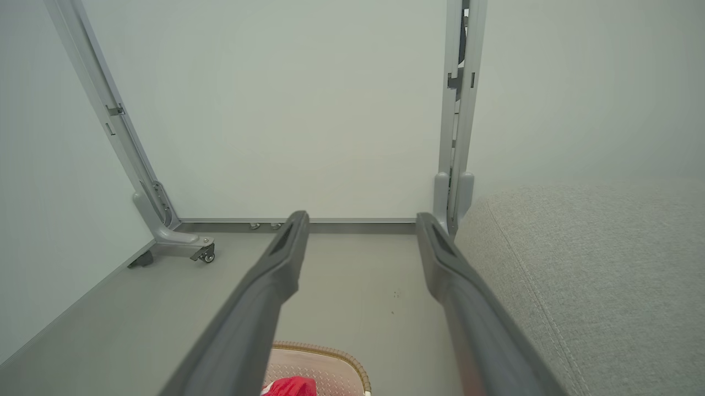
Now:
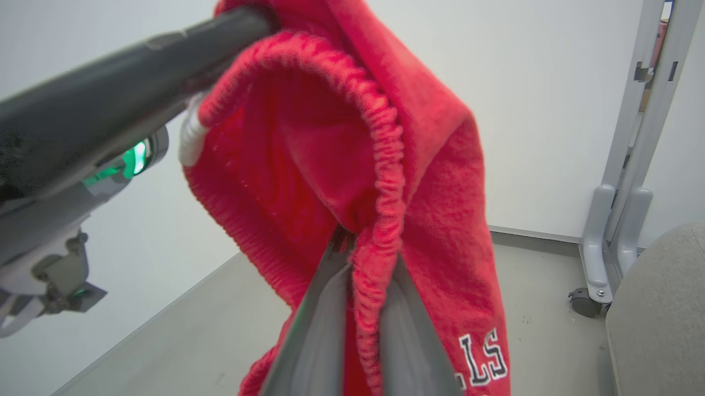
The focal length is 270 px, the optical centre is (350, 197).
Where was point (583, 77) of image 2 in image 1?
[413, 86]
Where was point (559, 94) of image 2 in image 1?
[397, 101]
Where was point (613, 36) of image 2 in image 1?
[429, 53]
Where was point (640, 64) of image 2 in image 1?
[450, 74]
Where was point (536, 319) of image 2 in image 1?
[405, 292]
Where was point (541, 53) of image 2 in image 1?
[379, 66]
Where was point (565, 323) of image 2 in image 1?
[426, 290]
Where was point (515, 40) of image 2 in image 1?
[358, 54]
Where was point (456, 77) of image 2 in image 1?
[314, 86]
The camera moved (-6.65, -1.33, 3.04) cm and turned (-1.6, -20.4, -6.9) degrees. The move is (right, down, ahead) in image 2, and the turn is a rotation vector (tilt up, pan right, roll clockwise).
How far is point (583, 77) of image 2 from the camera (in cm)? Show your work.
Same point in image 1: (413, 86)
Lens distortion: too large to triangulate
Depth by eye ≈ 53.5 cm
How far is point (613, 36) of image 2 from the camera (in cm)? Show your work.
Same point in image 1: (429, 53)
Lens distortion: too large to triangulate
Depth by eye ≈ 48.3 cm
